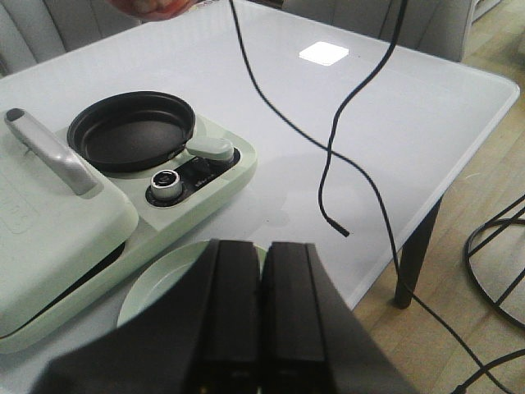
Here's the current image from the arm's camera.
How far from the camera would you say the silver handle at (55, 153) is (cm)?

The depth is 38.3 centimeters.

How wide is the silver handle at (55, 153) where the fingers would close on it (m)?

Probably around 0.023 meters.

